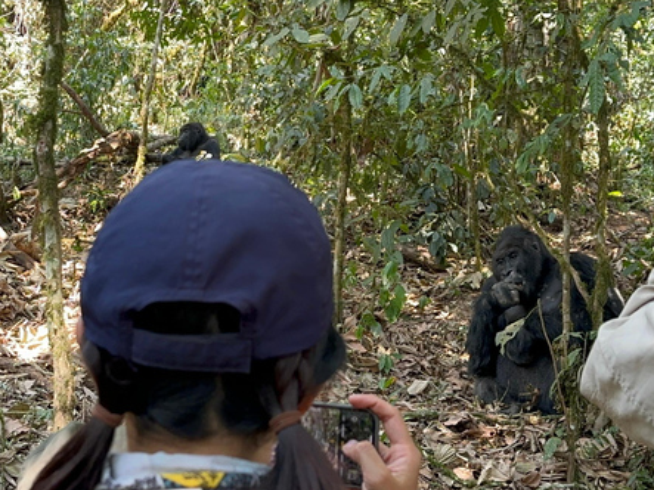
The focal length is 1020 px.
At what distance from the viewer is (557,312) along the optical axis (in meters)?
6.46

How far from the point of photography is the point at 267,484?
3.73 ft

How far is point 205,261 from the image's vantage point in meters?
1.15

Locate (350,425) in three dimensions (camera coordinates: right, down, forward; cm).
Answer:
(3, 27, 151)

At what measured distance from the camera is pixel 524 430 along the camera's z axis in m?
5.71

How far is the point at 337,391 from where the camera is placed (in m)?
5.70

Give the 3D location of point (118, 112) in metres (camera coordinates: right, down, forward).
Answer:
(-2.13, -1.35, 10.39)

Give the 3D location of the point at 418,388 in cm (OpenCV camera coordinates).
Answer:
(56, 88, 630)

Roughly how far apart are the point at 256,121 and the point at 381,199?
3.92 feet

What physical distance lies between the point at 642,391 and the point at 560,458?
3471 millimetres

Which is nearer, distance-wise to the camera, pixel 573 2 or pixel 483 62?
pixel 573 2

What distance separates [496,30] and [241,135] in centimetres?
362

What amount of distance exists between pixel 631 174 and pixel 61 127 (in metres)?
5.25

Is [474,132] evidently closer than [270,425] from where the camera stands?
No

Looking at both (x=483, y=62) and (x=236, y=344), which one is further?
(x=483, y=62)

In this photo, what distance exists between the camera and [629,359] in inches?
73.0

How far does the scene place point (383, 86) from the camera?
5.58 meters

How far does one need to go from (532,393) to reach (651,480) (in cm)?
137

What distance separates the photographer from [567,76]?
451cm

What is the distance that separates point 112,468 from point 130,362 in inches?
5.1

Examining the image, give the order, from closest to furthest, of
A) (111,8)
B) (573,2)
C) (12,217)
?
(573,2), (12,217), (111,8)

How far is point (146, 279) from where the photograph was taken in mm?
1157

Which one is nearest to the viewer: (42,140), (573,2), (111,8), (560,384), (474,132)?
(42,140)
